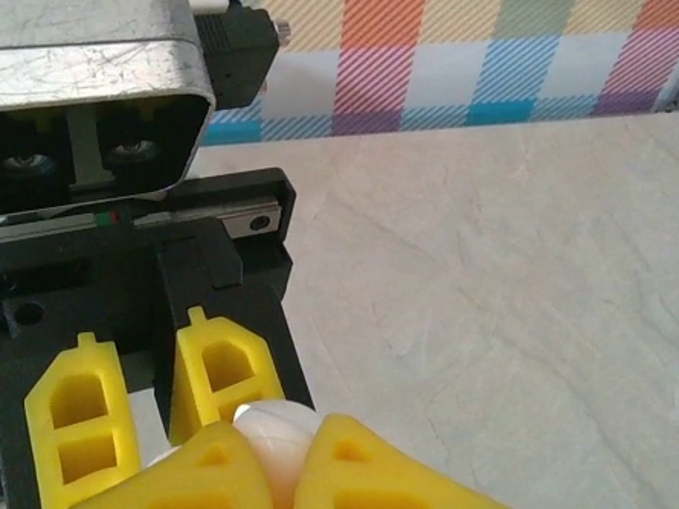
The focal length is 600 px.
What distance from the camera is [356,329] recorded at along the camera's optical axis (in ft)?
1.650

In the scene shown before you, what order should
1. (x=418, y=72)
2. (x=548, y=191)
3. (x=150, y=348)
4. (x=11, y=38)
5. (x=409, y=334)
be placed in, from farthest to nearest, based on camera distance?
1. (x=418, y=72)
2. (x=548, y=191)
3. (x=409, y=334)
4. (x=150, y=348)
5. (x=11, y=38)

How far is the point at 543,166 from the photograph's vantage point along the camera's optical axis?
0.666 metres

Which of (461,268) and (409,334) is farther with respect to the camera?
(461,268)

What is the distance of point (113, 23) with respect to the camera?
8.2 centimetres

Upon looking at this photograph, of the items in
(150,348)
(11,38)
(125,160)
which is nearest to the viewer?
(11,38)

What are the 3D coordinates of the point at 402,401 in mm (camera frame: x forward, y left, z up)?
(465, -46, -111)

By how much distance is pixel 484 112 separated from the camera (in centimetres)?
77.4

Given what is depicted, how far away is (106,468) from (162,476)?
1.96 inches

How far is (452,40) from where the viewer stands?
2.235ft

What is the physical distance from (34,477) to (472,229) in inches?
20.62

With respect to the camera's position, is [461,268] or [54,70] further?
[461,268]

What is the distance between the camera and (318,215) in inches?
23.09

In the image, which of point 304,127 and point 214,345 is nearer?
point 214,345

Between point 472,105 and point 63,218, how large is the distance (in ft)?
2.267

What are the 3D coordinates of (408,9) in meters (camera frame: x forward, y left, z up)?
(0.638, -0.072, 0.260)

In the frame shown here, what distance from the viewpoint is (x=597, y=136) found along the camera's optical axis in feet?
2.329

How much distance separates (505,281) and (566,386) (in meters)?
0.107

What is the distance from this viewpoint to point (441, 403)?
1.533 ft

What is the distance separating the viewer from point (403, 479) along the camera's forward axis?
0.075 metres

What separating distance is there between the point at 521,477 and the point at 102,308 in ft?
1.260

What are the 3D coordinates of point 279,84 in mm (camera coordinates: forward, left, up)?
(669, 68, 192)

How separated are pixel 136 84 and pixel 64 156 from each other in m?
0.021
